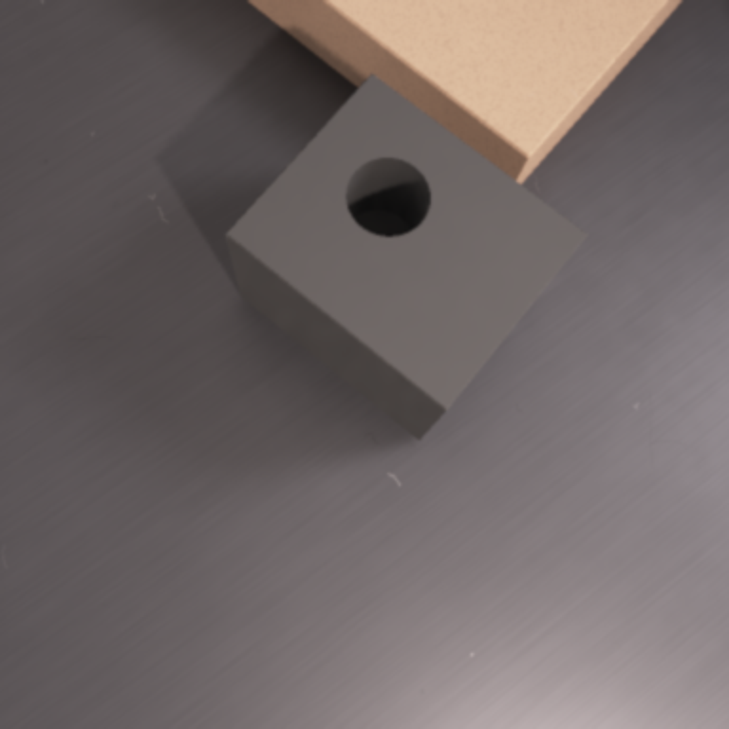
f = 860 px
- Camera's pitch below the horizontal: 76°
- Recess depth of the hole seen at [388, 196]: 4 cm
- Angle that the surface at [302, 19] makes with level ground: 90°
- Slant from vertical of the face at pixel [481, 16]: 90°
